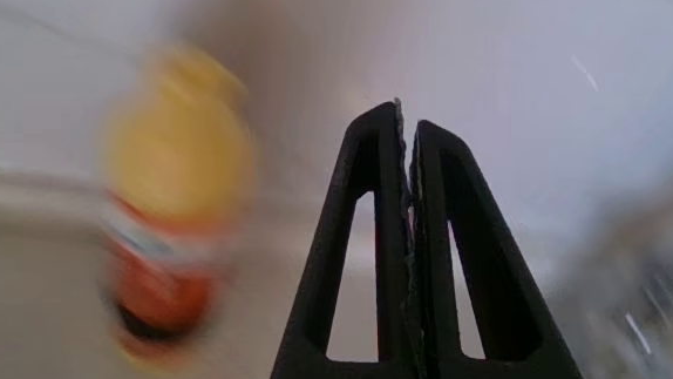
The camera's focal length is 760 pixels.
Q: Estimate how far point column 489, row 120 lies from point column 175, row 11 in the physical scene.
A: Approximately 153 millimeters
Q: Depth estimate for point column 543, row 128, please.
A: Approximately 362 millimeters
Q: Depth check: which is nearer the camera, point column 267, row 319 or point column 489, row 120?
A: Point column 489, row 120
